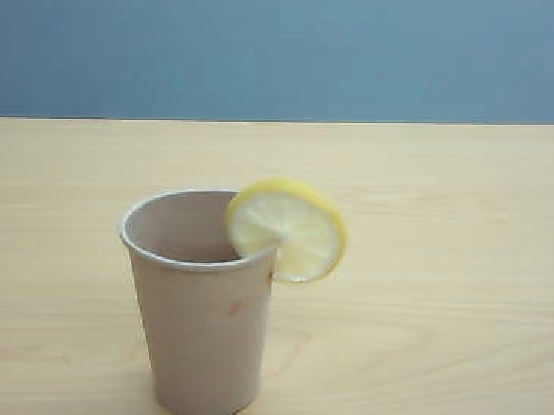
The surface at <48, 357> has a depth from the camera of 37cm.
